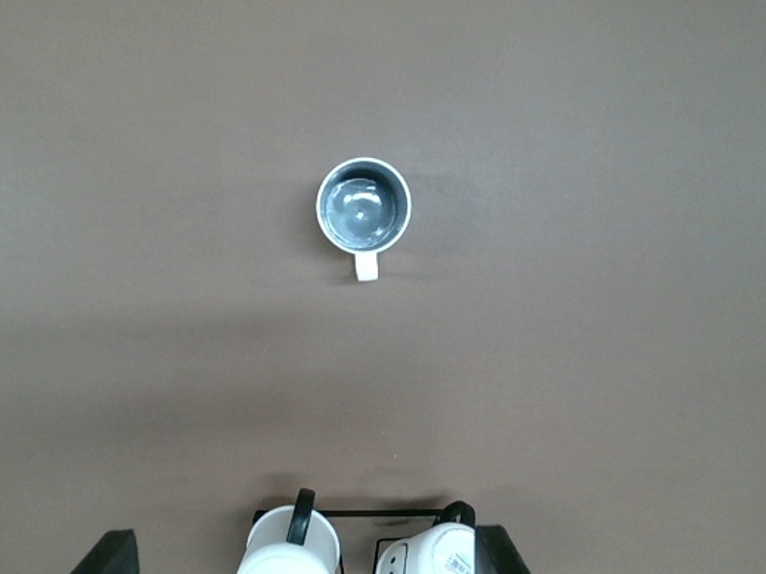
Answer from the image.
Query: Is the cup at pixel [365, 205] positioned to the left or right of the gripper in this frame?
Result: right
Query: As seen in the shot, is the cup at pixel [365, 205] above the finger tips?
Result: yes
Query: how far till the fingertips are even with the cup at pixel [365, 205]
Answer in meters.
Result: 0.418 meters
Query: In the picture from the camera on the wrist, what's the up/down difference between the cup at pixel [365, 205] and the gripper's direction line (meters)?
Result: 0.135 meters up
